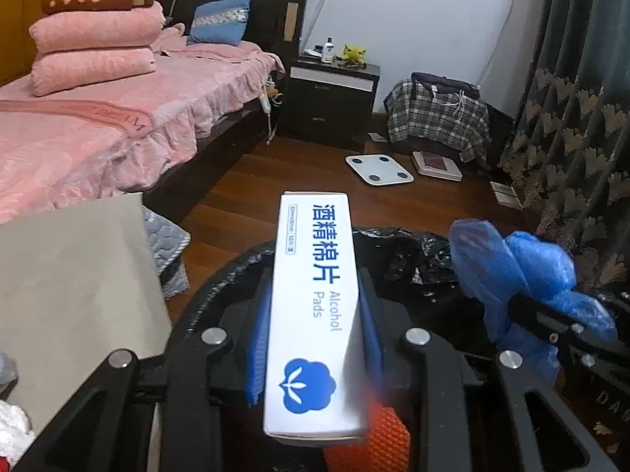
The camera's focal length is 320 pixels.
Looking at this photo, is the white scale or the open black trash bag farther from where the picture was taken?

white scale

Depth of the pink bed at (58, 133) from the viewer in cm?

62.8

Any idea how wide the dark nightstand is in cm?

50.4

